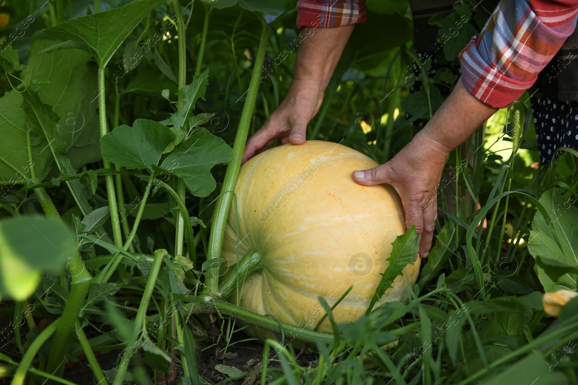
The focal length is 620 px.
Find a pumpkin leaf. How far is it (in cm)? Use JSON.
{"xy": [66, 87], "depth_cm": 99.0}
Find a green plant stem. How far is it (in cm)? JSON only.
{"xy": [233, 167], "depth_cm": 95.0}
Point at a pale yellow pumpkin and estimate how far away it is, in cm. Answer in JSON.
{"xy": [314, 233], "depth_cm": 87.1}
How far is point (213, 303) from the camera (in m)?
0.829
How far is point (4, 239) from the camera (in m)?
0.533
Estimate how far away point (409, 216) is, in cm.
90.1
